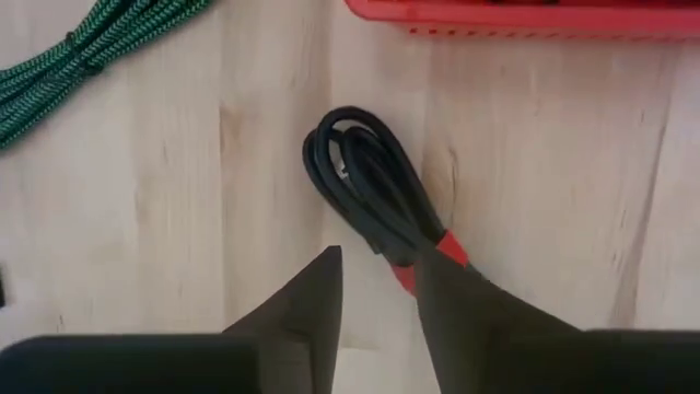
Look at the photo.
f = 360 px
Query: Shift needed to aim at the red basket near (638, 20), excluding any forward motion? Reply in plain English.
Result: Go 56 millimeters to the right and 66 millimeters up.
